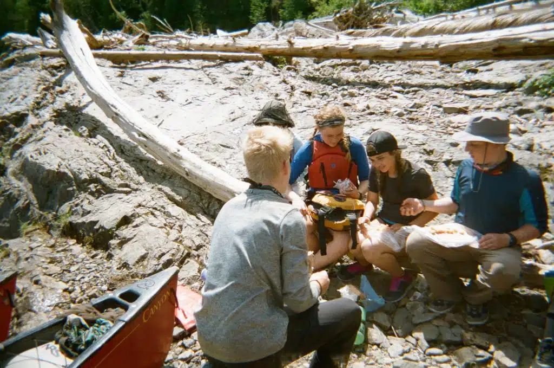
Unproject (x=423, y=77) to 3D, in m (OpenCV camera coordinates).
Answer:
(3.00, -2.18, 7.30)

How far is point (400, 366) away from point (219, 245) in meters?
1.69

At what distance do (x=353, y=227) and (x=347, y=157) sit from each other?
72 cm

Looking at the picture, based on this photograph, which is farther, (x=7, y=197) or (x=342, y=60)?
(x=342, y=60)

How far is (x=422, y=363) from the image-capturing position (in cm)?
261

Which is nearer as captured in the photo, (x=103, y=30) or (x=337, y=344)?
(x=337, y=344)

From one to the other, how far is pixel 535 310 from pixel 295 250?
7.42 feet

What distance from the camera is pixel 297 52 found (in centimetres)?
850

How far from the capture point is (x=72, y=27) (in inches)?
309

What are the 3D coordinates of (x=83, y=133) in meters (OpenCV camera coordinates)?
(-3.14, -0.82, 5.80)

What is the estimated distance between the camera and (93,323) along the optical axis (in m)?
2.45

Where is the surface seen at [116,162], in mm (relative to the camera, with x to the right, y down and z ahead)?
(-2354, -318, 5246)

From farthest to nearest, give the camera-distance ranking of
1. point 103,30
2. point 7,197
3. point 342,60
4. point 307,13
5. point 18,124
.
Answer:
point 307,13
point 103,30
point 342,60
point 18,124
point 7,197

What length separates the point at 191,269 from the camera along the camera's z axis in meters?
3.66

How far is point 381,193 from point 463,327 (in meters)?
1.27

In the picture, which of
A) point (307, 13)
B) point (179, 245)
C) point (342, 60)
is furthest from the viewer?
point (307, 13)

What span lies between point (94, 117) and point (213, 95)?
2150mm

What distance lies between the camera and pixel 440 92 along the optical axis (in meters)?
6.57

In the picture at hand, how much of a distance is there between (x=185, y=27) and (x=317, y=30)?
14.5 meters

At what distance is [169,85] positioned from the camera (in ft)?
24.2

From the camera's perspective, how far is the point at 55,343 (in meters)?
2.30

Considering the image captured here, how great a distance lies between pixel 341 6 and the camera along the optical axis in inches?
690

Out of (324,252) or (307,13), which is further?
(307,13)
